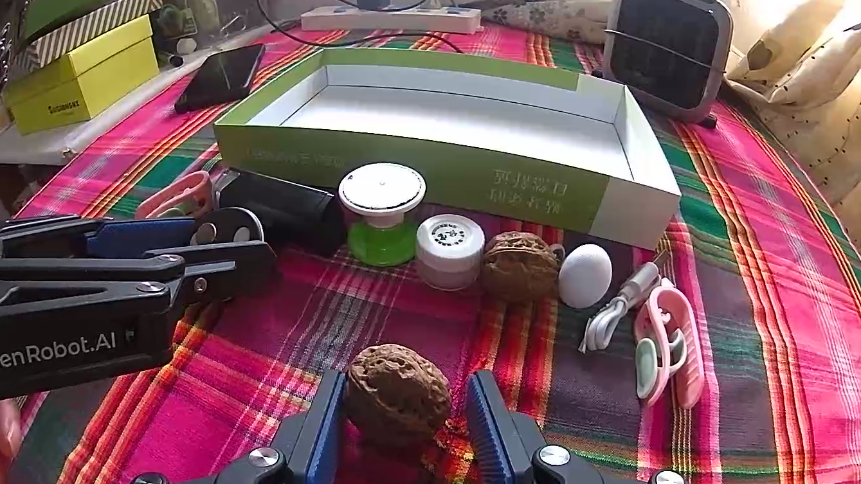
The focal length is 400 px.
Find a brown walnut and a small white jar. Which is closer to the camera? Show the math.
Brown walnut: pixel (397, 398), depth ≈ 10.5 cm
Small white jar: pixel (449, 250), depth ≈ 14.5 cm
Comparison: 10.5 < 14.5
Answer: brown walnut
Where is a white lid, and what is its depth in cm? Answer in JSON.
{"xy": [382, 198], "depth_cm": 14.6}
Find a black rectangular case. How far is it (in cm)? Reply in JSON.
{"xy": [285, 211], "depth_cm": 15.5}
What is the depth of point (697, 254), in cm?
16.7
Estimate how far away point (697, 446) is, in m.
0.10
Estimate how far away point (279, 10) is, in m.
0.59
